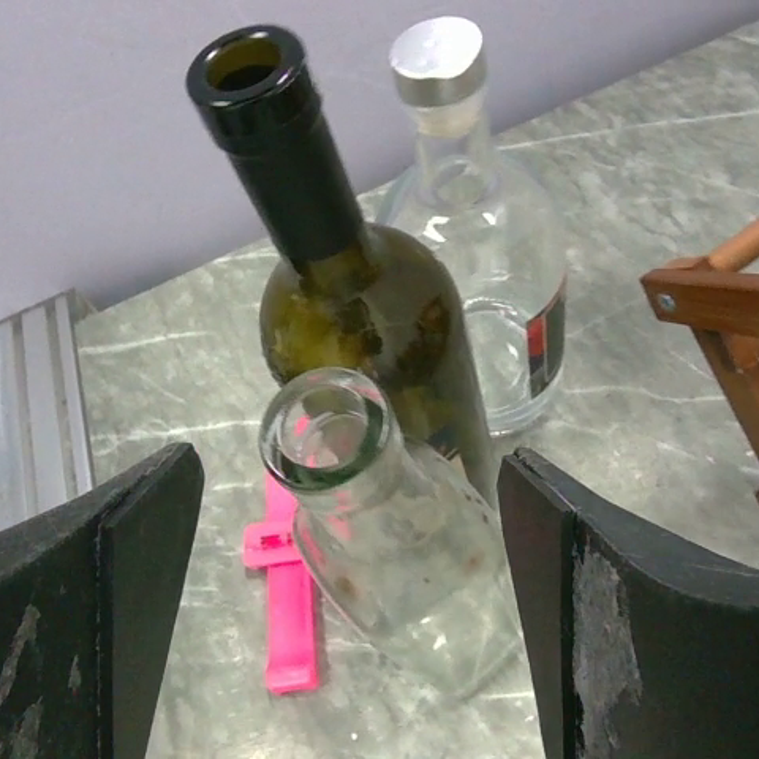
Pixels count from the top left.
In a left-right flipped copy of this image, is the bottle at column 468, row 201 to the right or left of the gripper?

left

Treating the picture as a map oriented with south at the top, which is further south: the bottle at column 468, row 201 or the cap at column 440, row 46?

the cap

